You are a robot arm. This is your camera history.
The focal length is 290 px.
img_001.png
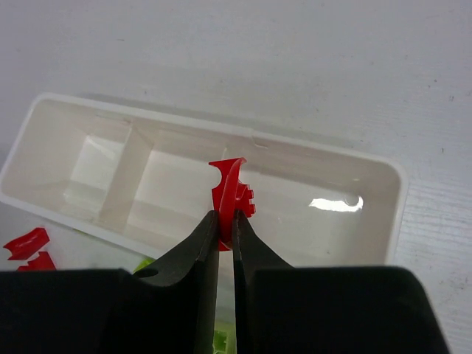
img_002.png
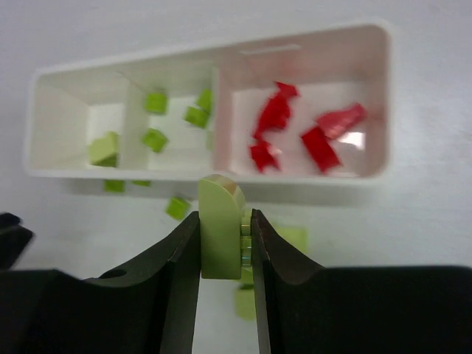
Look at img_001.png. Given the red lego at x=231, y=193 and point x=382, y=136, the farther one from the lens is point x=382, y=136.
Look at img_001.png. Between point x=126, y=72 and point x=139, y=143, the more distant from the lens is point x=126, y=72.
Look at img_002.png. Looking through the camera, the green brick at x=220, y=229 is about 0.130 meters away.
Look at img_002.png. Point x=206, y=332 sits 0.252 meters from the camera.
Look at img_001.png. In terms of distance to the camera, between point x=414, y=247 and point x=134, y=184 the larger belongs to point x=134, y=184.
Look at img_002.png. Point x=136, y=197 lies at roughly 0.288 meters from the camera.
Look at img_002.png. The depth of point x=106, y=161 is 0.260 meters.
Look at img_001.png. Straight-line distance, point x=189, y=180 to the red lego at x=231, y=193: 0.117 meters.
